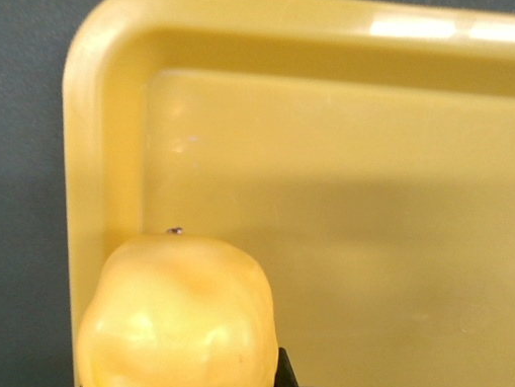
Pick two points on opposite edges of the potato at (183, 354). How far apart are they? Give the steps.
Actual size ≈ 6.3 cm
Edge pixels: (76, 354), (278, 354)
Size in pixels = 278 − 76 = 202 px
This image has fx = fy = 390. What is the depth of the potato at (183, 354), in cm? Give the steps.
Distance = focal length × actual size ÷ size in pixels = 390 × 6.3 ÷ 202 = 12.2 cm
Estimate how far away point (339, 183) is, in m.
0.176
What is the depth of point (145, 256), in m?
0.126
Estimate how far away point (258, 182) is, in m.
0.173
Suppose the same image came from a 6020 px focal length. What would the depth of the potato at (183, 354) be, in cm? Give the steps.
Distance = focal length × actual size ÷ size in pixels = 6020 × 6.3 ÷ 202 = 187.8 cm
